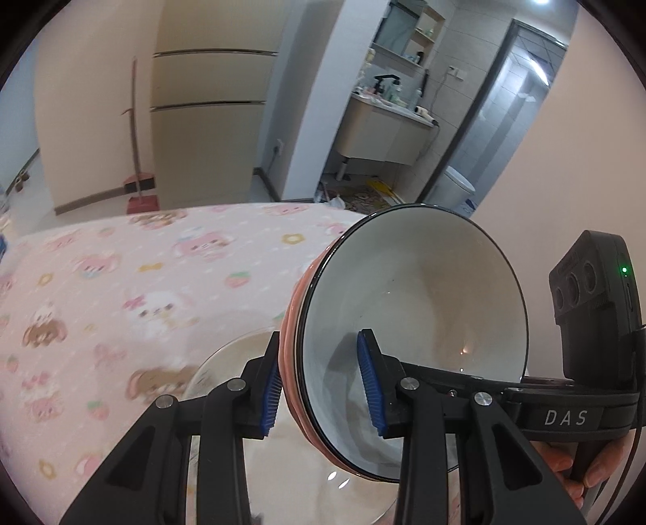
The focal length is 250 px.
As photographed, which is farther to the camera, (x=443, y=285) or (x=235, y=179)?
(x=235, y=179)

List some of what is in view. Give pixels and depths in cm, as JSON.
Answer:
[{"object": "pink bowls", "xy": [289, 343], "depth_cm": 8.3}, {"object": "grey bowl", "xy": [412, 323], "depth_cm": 13.2}]

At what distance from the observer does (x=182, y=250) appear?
302 millimetres

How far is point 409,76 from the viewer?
4.855 ft

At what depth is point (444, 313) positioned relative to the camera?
0.439ft

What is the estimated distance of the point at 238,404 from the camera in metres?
0.067

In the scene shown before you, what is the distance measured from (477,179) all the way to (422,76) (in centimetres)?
188.9

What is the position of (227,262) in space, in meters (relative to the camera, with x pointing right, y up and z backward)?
(-0.127, 0.014, -0.314)

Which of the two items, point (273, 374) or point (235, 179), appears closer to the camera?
point (273, 374)

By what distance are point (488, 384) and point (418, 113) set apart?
6.735 ft

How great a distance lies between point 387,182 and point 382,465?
2465 mm

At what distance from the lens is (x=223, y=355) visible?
192 mm

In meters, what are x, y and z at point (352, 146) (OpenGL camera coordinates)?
(0.188, 0.797, -1.423)

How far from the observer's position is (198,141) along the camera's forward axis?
89.8 centimetres

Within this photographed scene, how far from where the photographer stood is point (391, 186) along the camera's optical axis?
223.1cm

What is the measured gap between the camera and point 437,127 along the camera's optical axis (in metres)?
1.506

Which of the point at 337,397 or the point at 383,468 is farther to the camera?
the point at 337,397

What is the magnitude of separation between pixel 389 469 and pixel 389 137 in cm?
176.6
